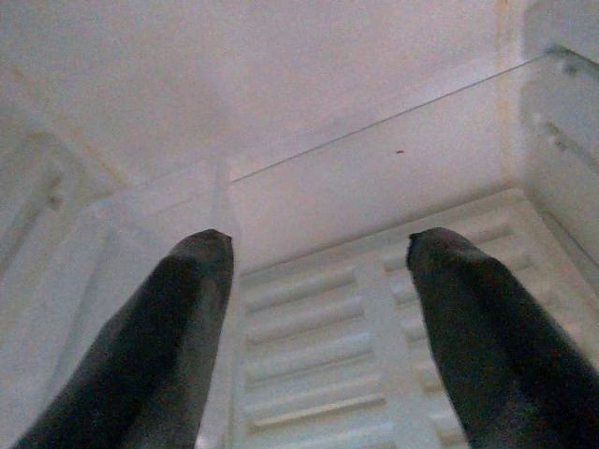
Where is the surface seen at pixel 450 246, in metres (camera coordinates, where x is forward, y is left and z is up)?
(0.086, -0.035, -0.006)

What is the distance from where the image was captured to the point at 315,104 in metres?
0.27

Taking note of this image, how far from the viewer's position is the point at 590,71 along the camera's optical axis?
224 millimetres

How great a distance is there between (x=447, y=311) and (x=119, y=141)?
0.901ft

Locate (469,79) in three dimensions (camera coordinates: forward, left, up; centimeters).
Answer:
(26.4, -12.1, 9.9)

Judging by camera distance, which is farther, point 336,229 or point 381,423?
point 336,229

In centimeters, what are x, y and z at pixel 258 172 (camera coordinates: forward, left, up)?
(30.7, 3.1, 3.8)

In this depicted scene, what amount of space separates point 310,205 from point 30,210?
208 millimetres

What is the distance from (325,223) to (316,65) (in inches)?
5.89

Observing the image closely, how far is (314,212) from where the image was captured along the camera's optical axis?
1.135 ft

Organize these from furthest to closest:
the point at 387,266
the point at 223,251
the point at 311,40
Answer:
the point at 387,266
the point at 311,40
the point at 223,251

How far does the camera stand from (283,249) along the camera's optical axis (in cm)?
37.9

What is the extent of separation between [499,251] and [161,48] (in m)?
0.30

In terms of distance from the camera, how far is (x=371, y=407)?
0.28 metres

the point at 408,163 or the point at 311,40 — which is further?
the point at 408,163

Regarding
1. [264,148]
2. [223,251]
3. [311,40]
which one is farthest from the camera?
[264,148]

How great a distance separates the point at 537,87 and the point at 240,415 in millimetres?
342

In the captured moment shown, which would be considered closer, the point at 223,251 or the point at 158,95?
the point at 223,251

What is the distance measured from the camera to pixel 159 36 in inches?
9.30

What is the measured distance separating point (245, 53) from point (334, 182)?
0.13 m

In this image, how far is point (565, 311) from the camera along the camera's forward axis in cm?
27.2

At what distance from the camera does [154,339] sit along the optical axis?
60 mm

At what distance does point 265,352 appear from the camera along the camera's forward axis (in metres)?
0.34
